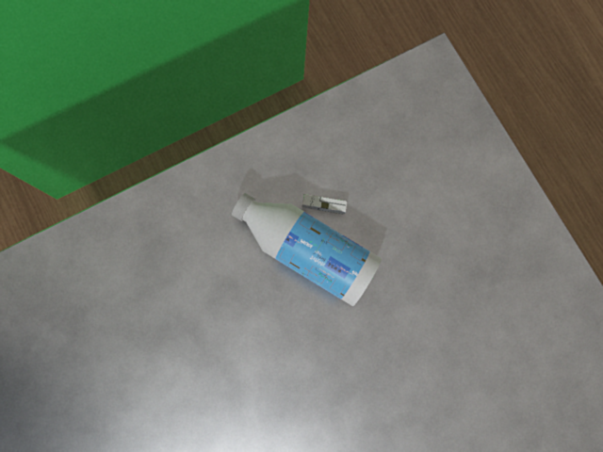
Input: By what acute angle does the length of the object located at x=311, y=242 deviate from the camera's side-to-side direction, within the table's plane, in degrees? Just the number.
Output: 31
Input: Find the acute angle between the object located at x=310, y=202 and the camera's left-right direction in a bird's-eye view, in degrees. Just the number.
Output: 9
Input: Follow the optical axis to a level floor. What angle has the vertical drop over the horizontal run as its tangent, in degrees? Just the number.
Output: 79
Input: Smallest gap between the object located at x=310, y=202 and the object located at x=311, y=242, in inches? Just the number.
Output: 0.5
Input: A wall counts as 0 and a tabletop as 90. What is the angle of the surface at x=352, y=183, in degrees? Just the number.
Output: 90
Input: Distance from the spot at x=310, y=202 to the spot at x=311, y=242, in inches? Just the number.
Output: 2.9
